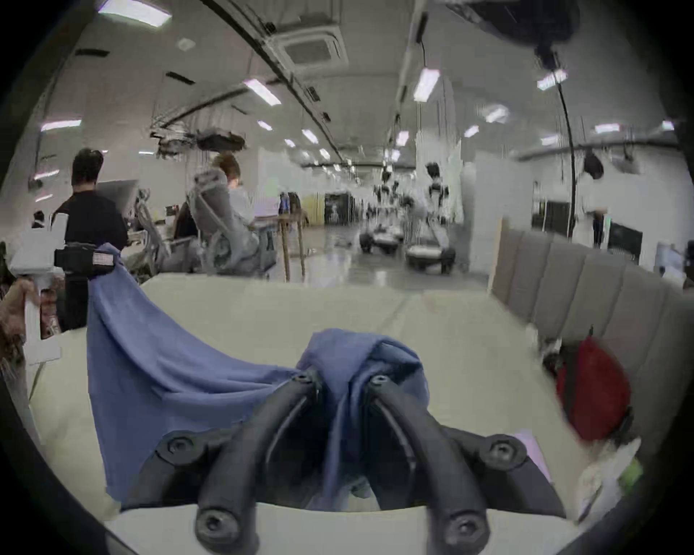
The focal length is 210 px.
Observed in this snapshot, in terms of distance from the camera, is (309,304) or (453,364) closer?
(453,364)

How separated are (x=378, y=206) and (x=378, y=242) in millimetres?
644

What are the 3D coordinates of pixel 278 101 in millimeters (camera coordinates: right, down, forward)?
(-1548, -3969, 3348)

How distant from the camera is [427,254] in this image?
2.616 metres

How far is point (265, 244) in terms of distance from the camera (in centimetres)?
142.3

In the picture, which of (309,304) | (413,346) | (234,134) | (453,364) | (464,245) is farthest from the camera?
(234,134)

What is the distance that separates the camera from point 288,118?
5.434 metres

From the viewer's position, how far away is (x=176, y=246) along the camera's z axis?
142.3cm

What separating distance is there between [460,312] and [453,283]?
6.434 feet

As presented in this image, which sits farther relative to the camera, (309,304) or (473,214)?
(473,214)

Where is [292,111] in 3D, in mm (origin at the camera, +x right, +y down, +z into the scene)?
(-1768, -5414, 5138)

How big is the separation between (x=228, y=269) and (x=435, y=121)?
20.225 ft

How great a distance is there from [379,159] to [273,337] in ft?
24.608

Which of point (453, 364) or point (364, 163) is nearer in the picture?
point (453, 364)

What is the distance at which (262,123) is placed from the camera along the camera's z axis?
556.2 cm

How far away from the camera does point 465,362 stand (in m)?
0.450

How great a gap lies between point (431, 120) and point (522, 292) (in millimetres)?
5983

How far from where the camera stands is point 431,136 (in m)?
4.500

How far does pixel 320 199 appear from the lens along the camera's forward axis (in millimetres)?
6892

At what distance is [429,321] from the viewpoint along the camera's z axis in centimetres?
64.9

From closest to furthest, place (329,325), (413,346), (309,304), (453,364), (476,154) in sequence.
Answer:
1. (453,364)
2. (413,346)
3. (329,325)
4. (309,304)
5. (476,154)

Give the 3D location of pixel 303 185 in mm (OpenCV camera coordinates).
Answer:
(-1594, -3376, 6918)

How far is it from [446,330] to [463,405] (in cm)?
29.8
